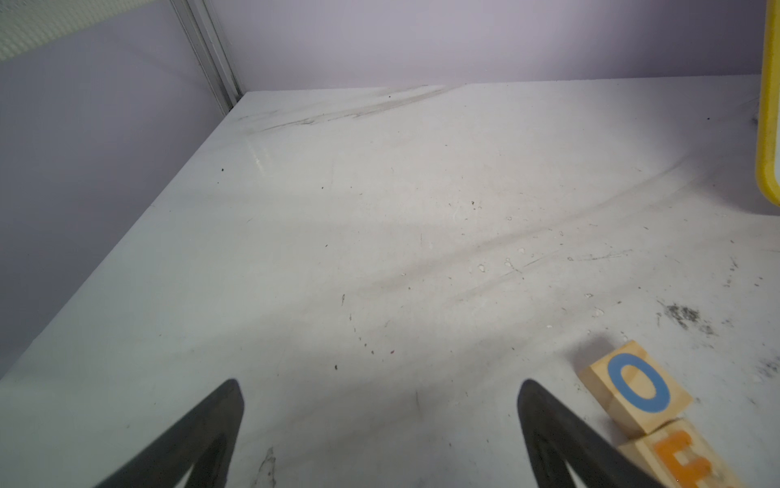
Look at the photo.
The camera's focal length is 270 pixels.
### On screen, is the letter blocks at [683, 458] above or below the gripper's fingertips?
below

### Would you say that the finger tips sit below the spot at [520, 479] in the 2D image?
no

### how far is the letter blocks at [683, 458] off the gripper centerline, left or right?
0.122 m right

